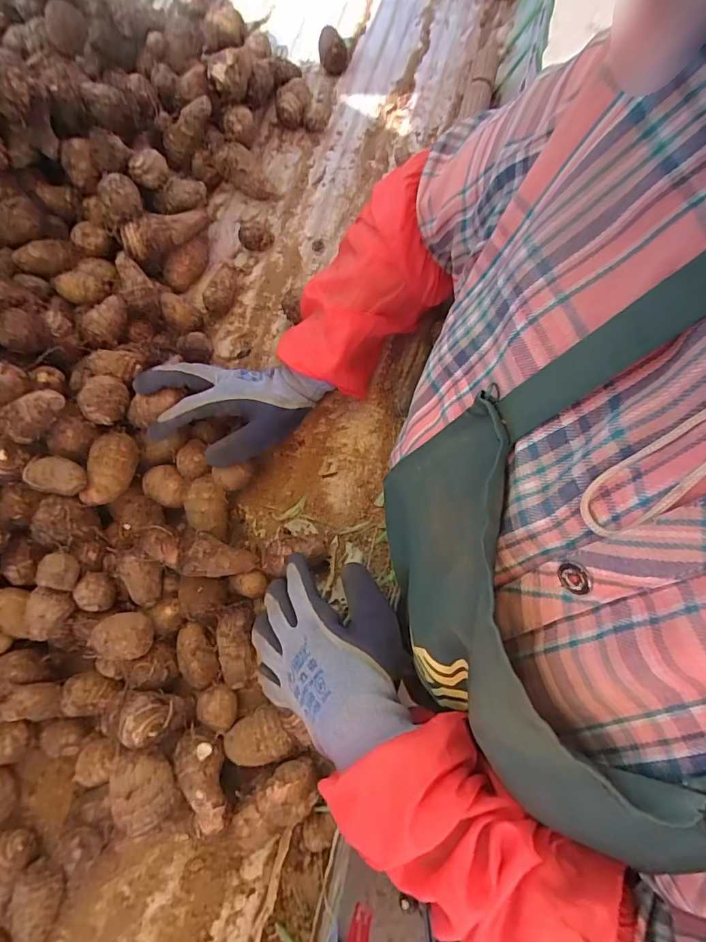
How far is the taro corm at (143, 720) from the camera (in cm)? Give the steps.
Endpoints: (101, 720), (186, 720)
True size ≈ 6.8 cm
Apparent size = 186 - 101 = 85 px
Focal length ≈ 450 px
Distance from the camera = focal length · true size / apparent size = 450 · 6.8 / 85 = 36.0 cm
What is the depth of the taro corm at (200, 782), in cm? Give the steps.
Endpoints: (196, 730), (204, 836)
True size ≈ 8.4 cm
Apparent size = √((204 - 196)² + (836 - 730)²) = 106 px
Distance from the camera = focal length · true size / apparent size = 450 · 8.4 / 106 = 35.7 cm
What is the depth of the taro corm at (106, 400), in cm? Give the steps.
Endpoints: (76, 399), (130, 399)
True size ≈ 5.1 cm
Apparent size = 130 - 76 = 54 px
Distance from the camera = focal length · true size / apparent size = 450 · 5.1 / 54 = 42.5 cm
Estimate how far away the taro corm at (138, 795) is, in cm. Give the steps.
Endpoints: (141, 752), (141, 836)
True size ≈ 6.5 cm
Apparent size = 836 - 752 = 84 px
Distance from the camera = focal length · true size / apparent size = 450 · 6.5 / 84 = 34.8 cm
